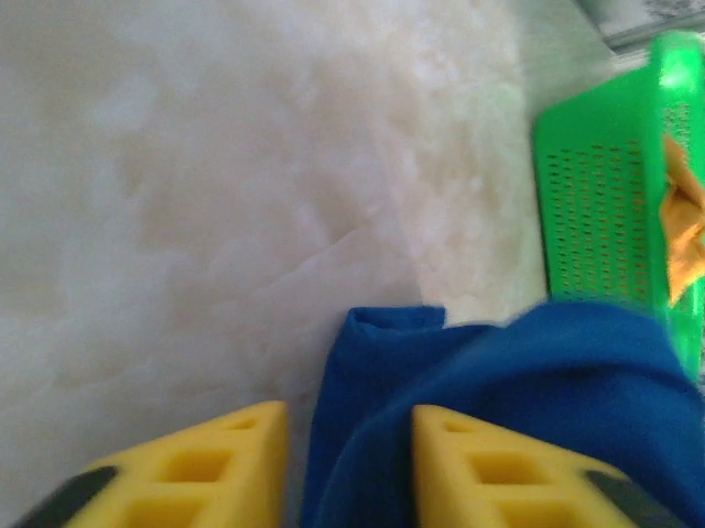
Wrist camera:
Operator: Compared with the basket at (x=600, y=187), is point (x=548, y=85) closer to the camera? Answer in JSON.
Robot: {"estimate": false}
Operator: please estimate depth for the t-shirt at (x=529, y=385)
Answer in centimetres. Answer in JSON.
Robot: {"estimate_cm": 8.9}
Operator: Depth estimate for point (x=628, y=110), please. Answer in centimetres. Answer in JSON.
Robot: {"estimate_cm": 30.4}
Operator: Checking: how far is point (x=19, y=31) from my camera right now in centimetres? Answer in JSON.
Robot: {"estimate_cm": 12.2}
Operator: Estimate how far from the lens point (x=653, y=243) is. Answer in centimetres. Answer in JSON.
Robot: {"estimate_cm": 30.5}
